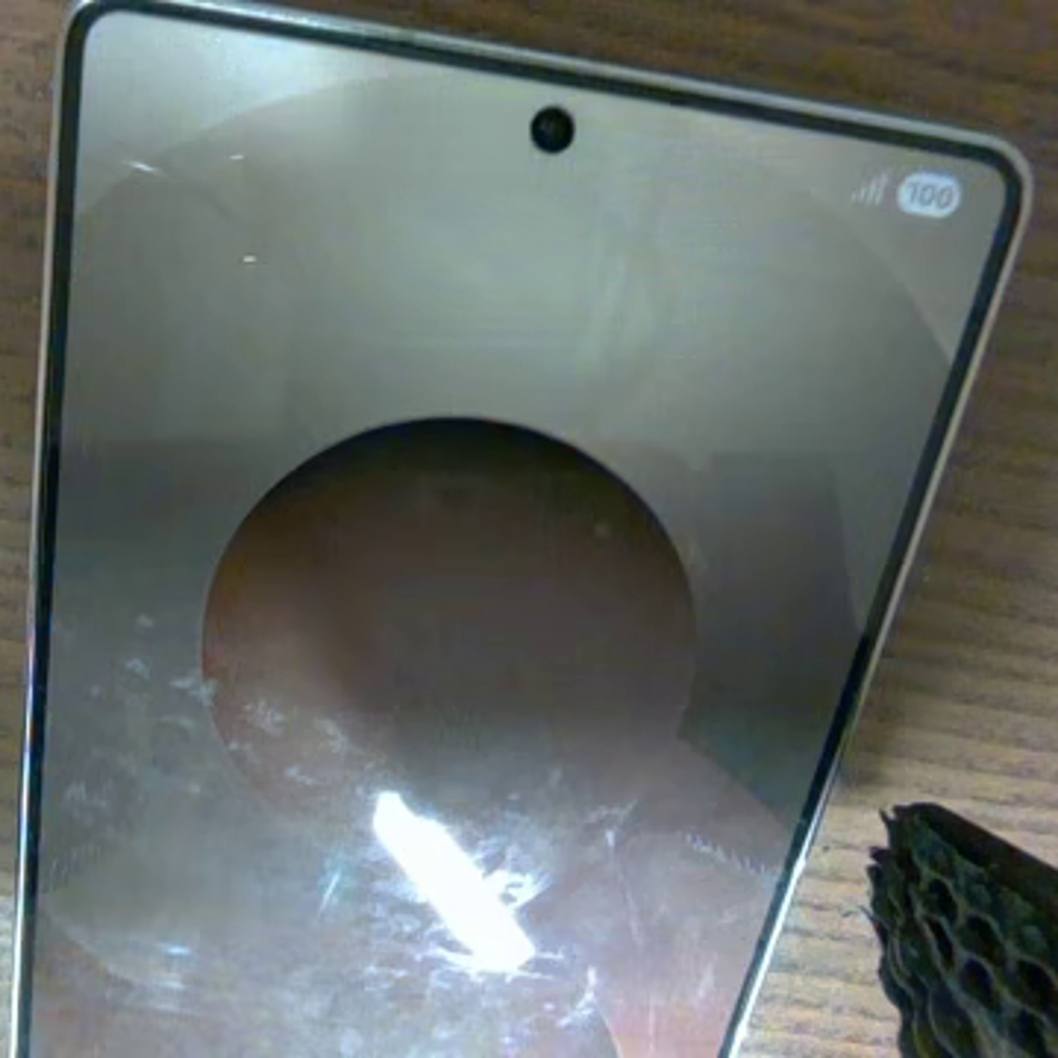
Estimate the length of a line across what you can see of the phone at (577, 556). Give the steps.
Real size: about 8.4 cm
Endpoints: (37, 523), (899, 576)
Size in pixels = sqrt((899 - 37)^2 + (576 - 523)^2) = 864 px
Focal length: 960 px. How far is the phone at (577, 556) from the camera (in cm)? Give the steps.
Distance = focal length * real size / size in pixels = 960 * 8.4 / 864 = 9.3 cm
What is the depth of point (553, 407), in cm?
8.8
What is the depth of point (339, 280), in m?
0.083
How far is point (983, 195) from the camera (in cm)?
8.4
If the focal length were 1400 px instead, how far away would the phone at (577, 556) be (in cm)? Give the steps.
Distance = focal length * real size / size in pixels = 1400 * 8.4 / 864 = 13.6 cm
